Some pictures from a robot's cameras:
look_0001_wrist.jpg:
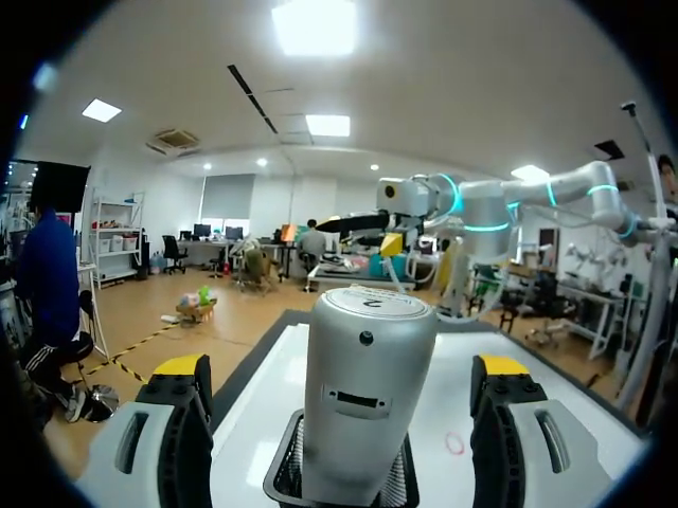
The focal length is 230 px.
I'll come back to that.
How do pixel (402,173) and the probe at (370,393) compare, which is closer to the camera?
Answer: The probe at (370,393).
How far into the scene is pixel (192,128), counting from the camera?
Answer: 8.1 feet.
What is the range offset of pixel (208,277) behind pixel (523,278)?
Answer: 3.4 feet.
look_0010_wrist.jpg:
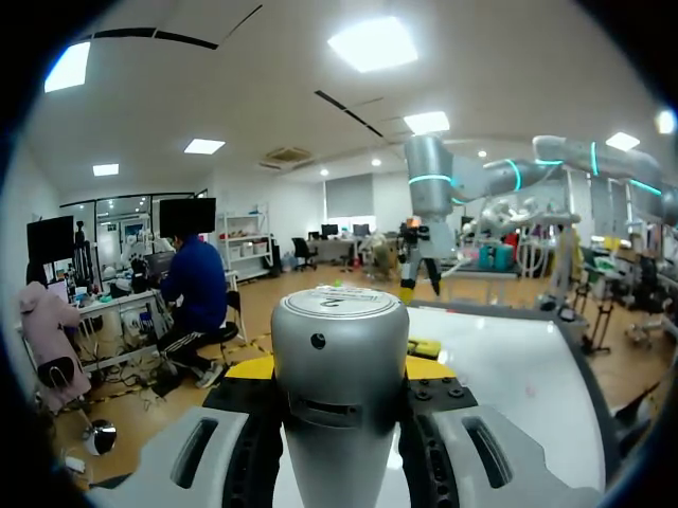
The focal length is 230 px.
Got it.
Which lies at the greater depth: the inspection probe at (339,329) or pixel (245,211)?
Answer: Pixel (245,211).
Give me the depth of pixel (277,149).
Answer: 12.0 feet.
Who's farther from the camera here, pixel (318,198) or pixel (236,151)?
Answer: Pixel (318,198).
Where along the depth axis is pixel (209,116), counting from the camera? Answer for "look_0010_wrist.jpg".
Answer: 6.7 feet.
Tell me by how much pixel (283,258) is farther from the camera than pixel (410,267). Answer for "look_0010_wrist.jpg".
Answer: 16.4 feet.
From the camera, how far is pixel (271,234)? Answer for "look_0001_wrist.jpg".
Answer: 15.7 feet.
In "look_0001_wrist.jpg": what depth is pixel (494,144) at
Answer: 8.0 feet.
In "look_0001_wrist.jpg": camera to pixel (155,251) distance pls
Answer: 11.9 feet.
